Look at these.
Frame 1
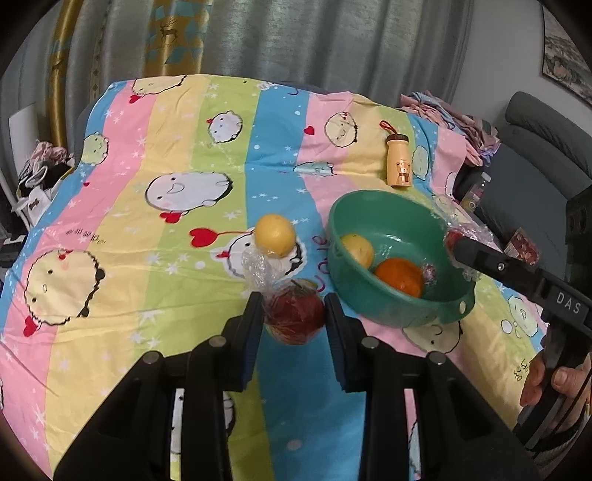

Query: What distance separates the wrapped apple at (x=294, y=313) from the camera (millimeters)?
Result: about 104 mm
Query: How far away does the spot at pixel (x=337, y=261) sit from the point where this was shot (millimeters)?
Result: about 236 mm
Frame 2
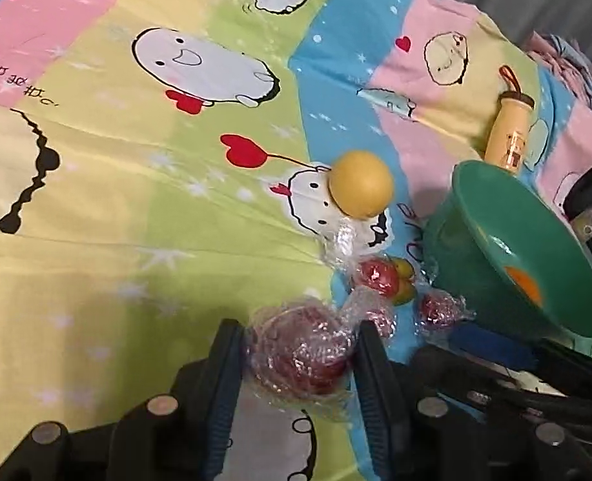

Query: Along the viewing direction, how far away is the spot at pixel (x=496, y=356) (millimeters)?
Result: about 211 mm
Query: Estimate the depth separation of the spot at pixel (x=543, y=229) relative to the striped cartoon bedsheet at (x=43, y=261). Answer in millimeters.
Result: about 205 mm
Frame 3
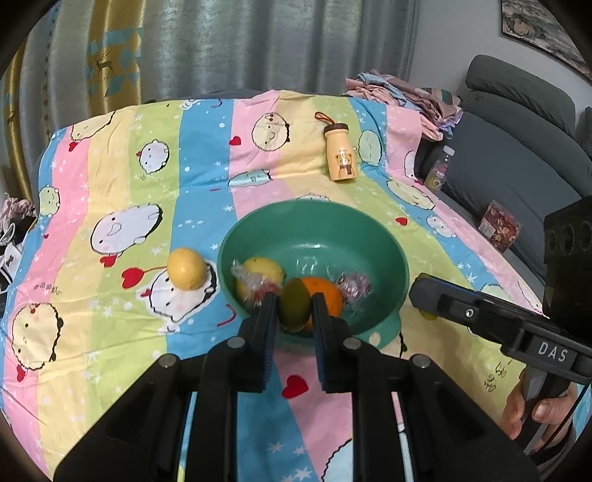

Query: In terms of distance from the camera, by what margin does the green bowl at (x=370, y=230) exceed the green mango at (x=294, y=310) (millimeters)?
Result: about 179 mm
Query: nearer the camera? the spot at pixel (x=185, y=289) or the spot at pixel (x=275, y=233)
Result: the spot at pixel (x=185, y=289)
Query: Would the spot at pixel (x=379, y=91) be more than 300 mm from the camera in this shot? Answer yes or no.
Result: yes
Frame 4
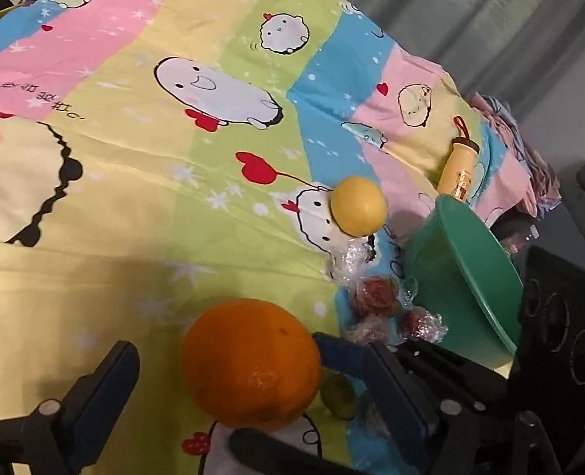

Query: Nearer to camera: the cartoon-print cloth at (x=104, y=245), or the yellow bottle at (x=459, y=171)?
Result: the cartoon-print cloth
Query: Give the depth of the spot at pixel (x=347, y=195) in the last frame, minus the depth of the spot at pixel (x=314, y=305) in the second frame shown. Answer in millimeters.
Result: 149 mm
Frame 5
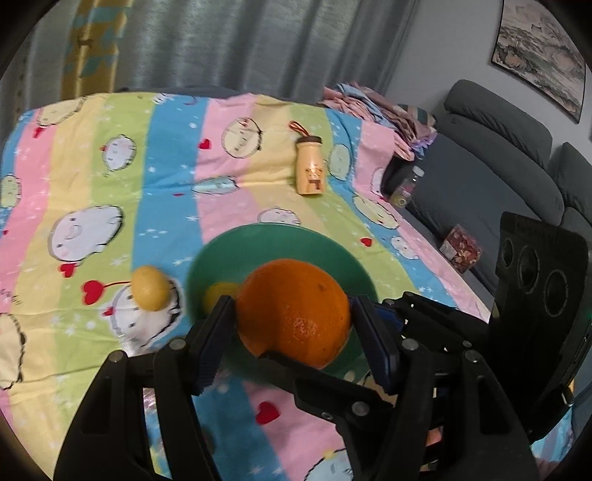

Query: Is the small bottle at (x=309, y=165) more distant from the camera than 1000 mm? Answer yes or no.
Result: no
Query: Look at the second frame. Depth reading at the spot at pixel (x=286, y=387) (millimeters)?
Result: about 106 mm
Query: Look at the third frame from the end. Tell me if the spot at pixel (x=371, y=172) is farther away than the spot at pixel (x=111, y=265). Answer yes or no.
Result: yes
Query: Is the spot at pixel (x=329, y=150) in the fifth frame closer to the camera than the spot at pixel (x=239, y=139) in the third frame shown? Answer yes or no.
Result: no
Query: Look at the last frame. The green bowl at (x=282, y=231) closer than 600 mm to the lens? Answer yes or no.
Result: yes
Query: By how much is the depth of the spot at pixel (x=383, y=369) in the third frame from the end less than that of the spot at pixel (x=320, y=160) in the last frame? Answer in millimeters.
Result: 446 mm
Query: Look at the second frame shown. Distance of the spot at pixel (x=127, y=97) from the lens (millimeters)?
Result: about 289 mm
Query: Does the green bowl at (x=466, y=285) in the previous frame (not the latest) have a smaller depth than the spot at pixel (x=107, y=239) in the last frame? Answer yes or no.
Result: yes
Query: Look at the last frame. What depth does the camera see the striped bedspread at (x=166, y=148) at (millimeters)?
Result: about 386 mm
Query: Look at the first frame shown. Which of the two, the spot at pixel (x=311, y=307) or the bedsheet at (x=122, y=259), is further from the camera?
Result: the bedsheet at (x=122, y=259)
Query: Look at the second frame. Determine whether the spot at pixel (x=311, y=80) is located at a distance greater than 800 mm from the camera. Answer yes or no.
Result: no
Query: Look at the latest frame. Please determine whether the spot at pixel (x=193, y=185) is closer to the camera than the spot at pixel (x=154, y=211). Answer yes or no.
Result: no
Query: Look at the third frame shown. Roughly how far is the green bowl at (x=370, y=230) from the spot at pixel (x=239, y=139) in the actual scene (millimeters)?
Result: about 356 mm
